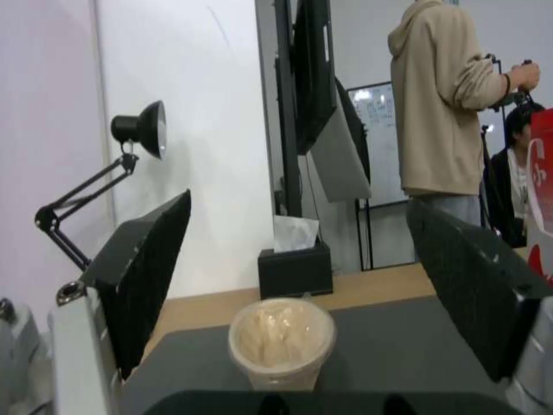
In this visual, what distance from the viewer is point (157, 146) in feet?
2.482

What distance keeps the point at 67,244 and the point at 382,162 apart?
270.5 cm

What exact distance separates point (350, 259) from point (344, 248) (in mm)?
110

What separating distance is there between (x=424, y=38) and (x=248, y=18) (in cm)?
80.7

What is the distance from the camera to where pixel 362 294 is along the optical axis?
0.725 metres

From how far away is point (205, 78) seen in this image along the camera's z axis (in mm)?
927

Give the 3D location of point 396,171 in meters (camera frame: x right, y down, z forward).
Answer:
(1.233, -0.289, 2.843)

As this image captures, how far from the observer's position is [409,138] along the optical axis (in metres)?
1.326

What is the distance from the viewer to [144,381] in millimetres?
474

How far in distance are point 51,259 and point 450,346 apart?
1.131 metres

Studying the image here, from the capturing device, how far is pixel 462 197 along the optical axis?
4.059 ft

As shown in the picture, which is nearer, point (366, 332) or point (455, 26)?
point (366, 332)

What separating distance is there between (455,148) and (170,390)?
1.306m

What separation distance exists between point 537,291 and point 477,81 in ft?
4.496

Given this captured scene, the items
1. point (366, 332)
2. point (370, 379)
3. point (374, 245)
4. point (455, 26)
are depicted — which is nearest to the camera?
point (370, 379)

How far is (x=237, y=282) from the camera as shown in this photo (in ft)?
3.058

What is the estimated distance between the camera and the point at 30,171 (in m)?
0.915

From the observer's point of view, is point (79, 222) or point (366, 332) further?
point (79, 222)

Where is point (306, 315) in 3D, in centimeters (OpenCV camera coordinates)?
(5.2, 13.3, 46.7)

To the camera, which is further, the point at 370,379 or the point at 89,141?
the point at 89,141

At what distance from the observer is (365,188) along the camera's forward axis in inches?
75.08

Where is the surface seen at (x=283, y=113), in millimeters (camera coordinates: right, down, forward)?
(32, -267, 1045)

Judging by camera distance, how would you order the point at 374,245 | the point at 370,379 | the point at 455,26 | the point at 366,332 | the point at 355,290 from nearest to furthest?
the point at 370,379 < the point at 366,332 < the point at 355,290 < the point at 455,26 < the point at 374,245
